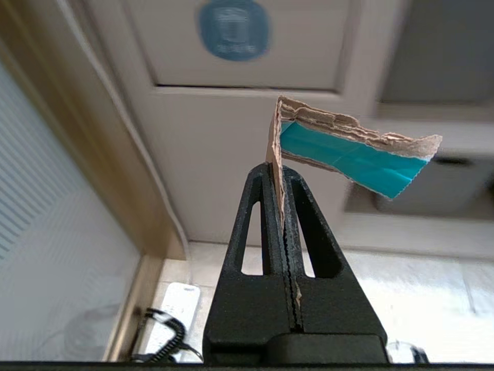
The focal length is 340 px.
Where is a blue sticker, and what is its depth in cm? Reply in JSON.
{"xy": [232, 19], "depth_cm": 45.4}
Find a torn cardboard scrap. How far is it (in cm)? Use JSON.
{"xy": [321, 138], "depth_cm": 11.6}
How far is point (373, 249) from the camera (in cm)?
94.9
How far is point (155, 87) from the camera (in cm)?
56.7
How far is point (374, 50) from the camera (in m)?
0.453
